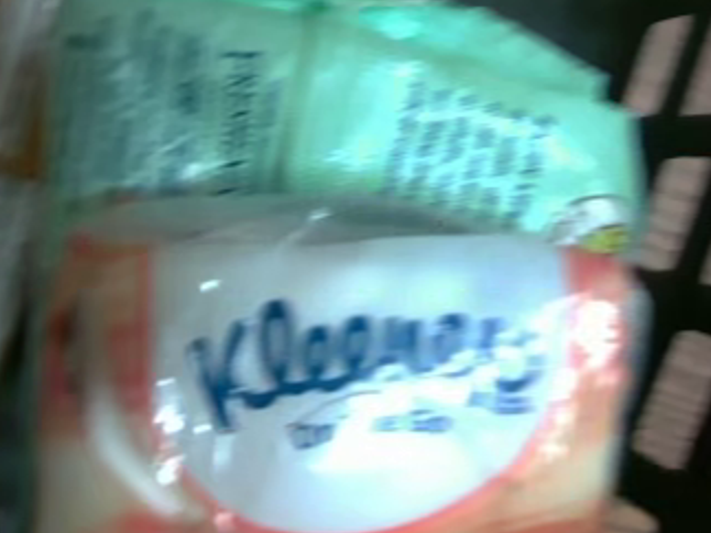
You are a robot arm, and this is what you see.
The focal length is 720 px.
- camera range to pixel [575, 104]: 9 cm
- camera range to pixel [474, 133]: 8 cm
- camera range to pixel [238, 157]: 8 cm
